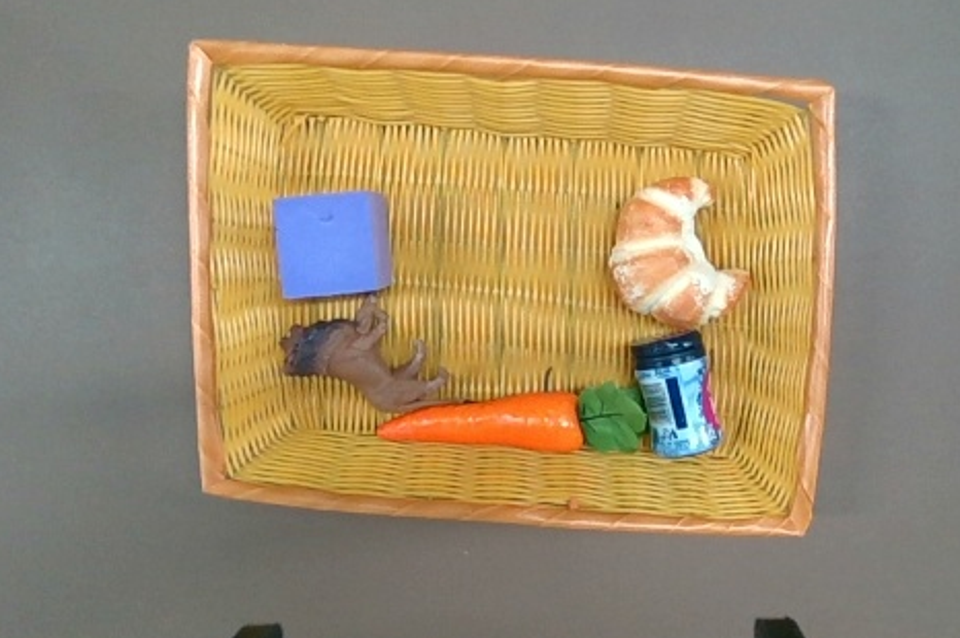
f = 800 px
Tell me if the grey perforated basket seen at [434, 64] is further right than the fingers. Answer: This photo doesn't show any grey perforated basket.
Find an orange basket. Give the pixel, then the depth in centimetres. Answer: [509, 62], 47.3 cm
